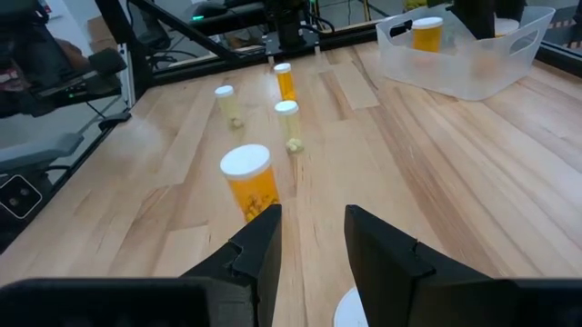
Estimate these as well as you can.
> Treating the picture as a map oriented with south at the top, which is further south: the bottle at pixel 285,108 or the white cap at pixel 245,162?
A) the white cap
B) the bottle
B
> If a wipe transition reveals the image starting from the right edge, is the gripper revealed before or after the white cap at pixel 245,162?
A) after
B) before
B
